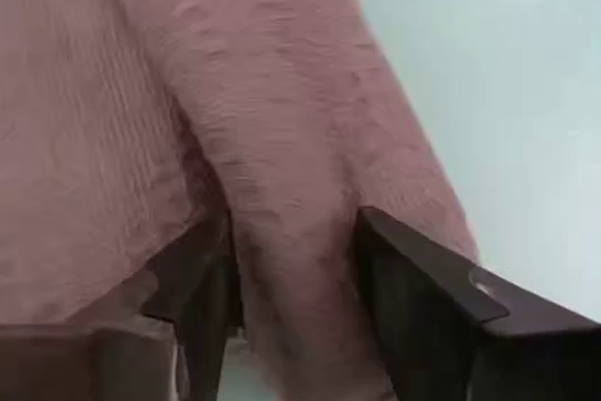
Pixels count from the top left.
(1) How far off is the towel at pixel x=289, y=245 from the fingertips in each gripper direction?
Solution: left by 1 millimeter, down by 3 millimeters, back by 1 millimeter
